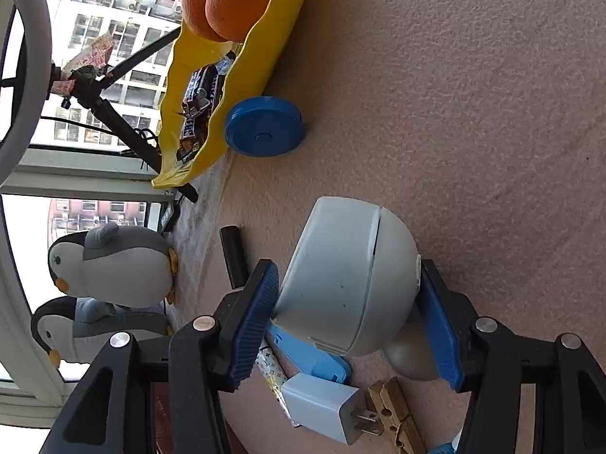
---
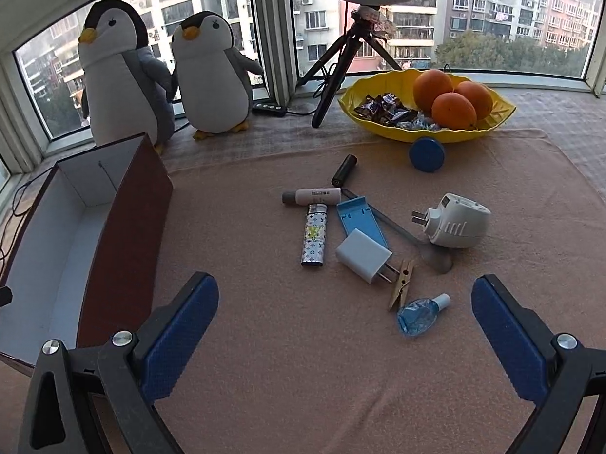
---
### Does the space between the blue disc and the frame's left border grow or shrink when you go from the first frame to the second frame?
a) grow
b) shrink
a

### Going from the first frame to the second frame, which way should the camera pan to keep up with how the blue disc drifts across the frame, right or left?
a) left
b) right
b

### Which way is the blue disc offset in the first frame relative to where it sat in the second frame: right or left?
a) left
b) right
a

